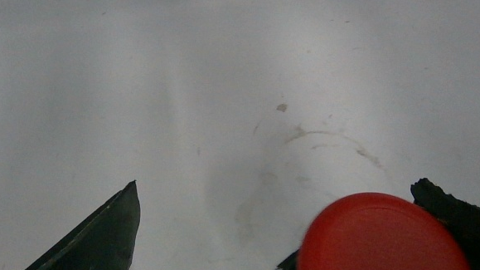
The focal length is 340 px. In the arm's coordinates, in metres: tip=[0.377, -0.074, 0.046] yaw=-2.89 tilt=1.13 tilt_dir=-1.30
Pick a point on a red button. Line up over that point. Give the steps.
Red button: pixel (385, 256)
Going straight down, the gripper lands at: (269, 247)
Offset right in the image ≈ 0.024 m
Offset up in the image ≈ -0.021 m
Image right, in the arm's axes = (cos(yaw), sin(yaw)) = (cos(-2.89), sin(-2.89)) = (-0.969, -0.249)
Image up, in the arm's axes = (-sin(yaw), cos(yaw)) = (0.249, -0.969)
Move = offset right * image right + offset up * image up = 0.024 * (-0.969, -0.249) + (-0.021) * (0.249, -0.969) = (-0.028, 0.014) m
New position = tip + move = (0.377, -0.074) + (-0.028, 0.014) = (0.349, -0.060) m
Distance to move = sqrt((-0.028)^2 + 0.014^2) = 0.031 m
Lined up before moving (within 0.02 m)? 0.031 >= 0.02, so no
